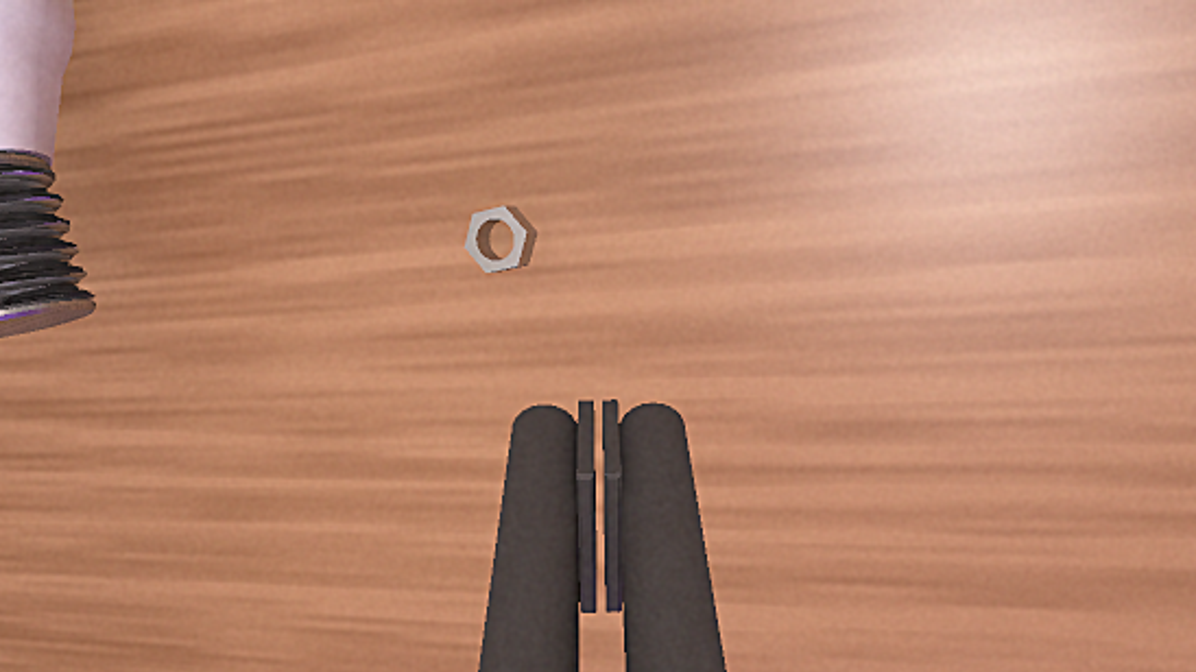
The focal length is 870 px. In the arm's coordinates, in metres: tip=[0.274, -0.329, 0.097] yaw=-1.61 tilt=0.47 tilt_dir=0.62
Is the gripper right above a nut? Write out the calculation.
Nut: at (483, 247)
Going straight down, the gripper lands at: (650, 421)
Gap right in the image ≈ -0.027 m
Gap up in the image ≈ 0.029 m
Image right, in the arm's axes = (cos(yaw), sin(yaw)) = (cos(-1.61), sin(-1.61)) = (-0.039, -0.999)
Image up, in the arm's axes = (-sin(yaw), cos(yaw)) = (0.999, -0.039)
Move = gap right × image right + gap up × image up = -0.027 × (-0.039, -0.999) + 0.029 × (0.999, -0.039) = (0.030, 0.026) m
Goal = tip + move = (0.274, -0.329) + (0.030, 0.026) = (0.304, -0.303) m
Length of the move = √(0.030² + 0.026²) = 0.040 m
Lined up (within 0.02 m)? 0.040 ≥ 0.02, so no
